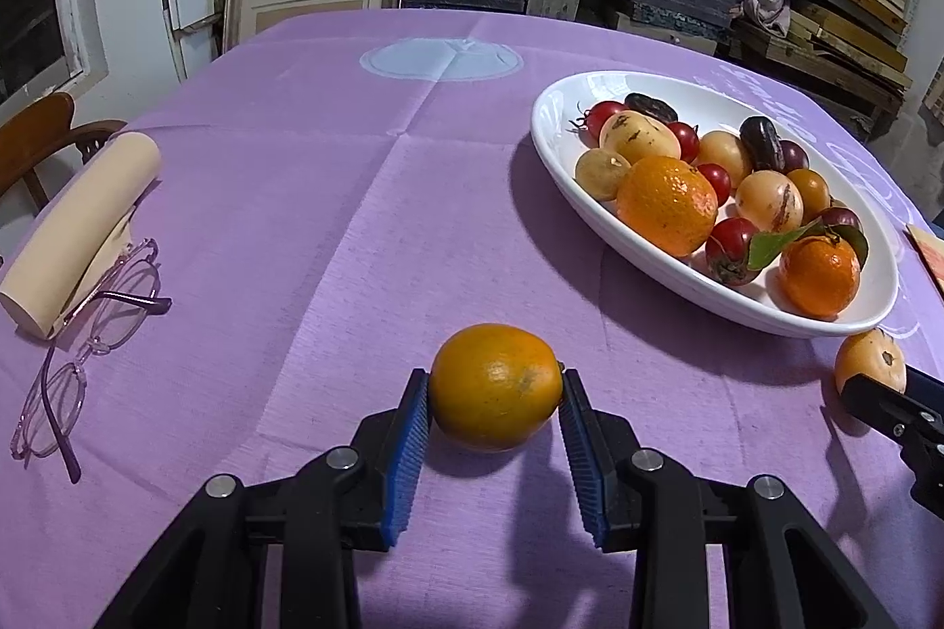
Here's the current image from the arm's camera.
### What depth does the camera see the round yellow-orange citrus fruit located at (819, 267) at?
I'd estimate 15.1 centimetres.

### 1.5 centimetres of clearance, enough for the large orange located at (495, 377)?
no

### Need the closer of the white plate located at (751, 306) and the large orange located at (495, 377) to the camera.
The large orange is in front.

